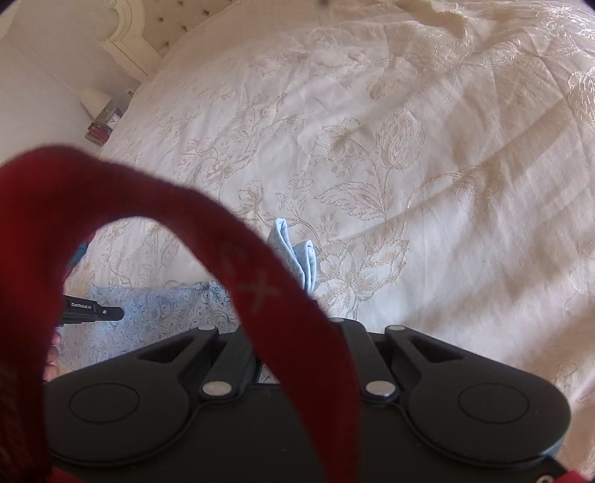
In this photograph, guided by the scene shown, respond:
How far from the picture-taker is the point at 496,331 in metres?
0.141

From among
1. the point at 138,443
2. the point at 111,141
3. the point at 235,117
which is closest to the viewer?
the point at 138,443

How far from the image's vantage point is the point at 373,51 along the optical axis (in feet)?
1.100

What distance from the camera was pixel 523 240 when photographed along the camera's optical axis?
5.47 inches

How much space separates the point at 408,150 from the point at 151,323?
36.3 cm

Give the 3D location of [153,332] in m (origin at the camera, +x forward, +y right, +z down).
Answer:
(0.311, -0.191, 0.115)

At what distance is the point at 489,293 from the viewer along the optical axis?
5.94 inches

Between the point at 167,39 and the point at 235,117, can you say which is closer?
the point at 235,117

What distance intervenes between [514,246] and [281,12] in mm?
1047

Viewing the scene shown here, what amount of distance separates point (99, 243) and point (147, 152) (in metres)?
0.273

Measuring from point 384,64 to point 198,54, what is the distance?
1.015 meters

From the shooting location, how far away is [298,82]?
402 mm

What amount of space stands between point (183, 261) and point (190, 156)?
0.235 metres

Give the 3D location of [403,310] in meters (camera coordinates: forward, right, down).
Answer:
(0.187, 0.074, 0.048)

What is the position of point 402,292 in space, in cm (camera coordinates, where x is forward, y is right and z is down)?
(19.2, 7.5, 3.6)

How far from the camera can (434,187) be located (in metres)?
0.197

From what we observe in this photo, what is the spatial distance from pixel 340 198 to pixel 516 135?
0.167m

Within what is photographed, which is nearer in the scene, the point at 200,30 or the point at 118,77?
the point at 200,30

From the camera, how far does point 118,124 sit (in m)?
1.139

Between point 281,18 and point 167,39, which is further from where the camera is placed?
point 167,39

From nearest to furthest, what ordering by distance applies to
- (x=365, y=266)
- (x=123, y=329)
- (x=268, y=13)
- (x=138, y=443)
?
(x=138, y=443) < (x=365, y=266) < (x=123, y=329) < (x=268, y=13)

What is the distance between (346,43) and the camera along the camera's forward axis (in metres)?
0.392

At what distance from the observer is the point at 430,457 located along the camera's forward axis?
0.115 ft
